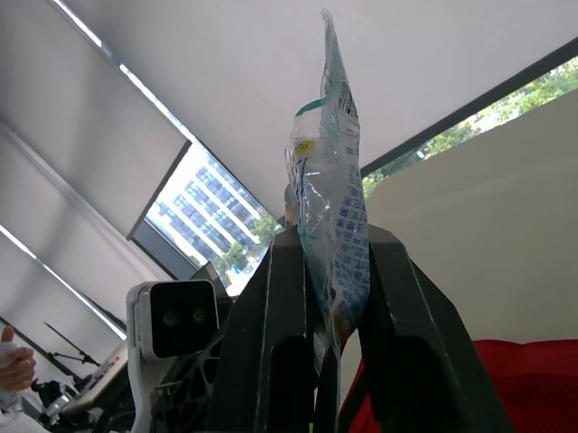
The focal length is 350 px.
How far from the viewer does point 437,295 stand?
6.4cm

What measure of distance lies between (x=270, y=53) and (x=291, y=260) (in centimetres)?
101.3

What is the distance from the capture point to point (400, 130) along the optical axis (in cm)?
90.9

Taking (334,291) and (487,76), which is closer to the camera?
(334,291)

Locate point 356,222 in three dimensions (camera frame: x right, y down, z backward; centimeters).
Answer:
(1.2, 0.1, -6.7)

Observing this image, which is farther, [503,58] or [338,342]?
[503,58]

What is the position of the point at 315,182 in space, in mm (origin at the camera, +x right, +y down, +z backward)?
(5, -7, -70)

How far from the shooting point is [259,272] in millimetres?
69

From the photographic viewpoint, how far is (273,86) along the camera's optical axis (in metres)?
1.050

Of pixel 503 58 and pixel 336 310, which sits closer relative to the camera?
pixel 336 310

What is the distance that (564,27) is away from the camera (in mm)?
595

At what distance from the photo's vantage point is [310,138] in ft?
0.259

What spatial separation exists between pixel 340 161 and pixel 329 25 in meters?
0.040

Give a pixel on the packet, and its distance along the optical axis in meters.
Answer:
(330, 199), 0.067 meters

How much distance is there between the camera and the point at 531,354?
0.235 metres

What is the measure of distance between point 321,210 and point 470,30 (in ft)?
2.587

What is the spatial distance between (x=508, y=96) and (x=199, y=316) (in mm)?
791

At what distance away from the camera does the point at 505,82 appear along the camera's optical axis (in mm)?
703
